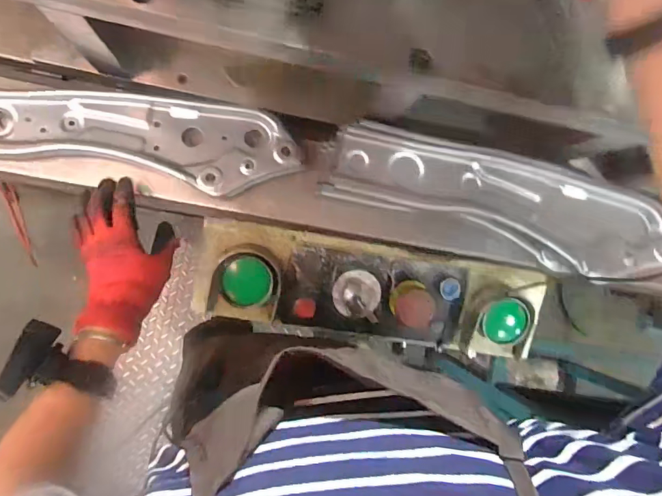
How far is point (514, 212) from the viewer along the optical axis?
57.5 centimetres

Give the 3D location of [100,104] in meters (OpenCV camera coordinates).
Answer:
(-0.280, -0.174, 0.542)

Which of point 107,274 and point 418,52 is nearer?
point 418,52

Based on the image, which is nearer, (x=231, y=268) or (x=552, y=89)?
(x=552, y=89)

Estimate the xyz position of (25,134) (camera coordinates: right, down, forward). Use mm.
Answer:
(-368, -138, 540)

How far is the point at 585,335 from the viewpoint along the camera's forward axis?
1.78 m

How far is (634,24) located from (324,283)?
45.0 centimetres

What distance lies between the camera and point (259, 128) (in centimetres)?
57.4

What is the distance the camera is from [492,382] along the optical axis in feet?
3.62

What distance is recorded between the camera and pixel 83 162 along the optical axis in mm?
566

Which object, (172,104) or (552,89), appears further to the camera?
(172,104)

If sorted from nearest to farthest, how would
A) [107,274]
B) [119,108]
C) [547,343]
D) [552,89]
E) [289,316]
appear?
[552,89] < [107,274] < [119,108] < [289,316] < [547,343]

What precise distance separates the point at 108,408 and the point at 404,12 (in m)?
0.74

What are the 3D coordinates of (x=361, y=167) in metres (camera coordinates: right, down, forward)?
(0.036, -0.095, 0.529)

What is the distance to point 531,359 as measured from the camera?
1784mm

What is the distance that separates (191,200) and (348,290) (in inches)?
9.50

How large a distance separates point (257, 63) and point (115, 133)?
0.20 meters

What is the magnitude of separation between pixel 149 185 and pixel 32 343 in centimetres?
23.1

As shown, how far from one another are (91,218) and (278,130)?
241mm

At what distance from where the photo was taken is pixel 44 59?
1.792 ft

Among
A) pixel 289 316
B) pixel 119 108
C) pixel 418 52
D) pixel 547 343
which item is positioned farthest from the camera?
pixel 547 343

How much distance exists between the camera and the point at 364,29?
1.378 ft

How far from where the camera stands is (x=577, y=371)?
179.1 cm
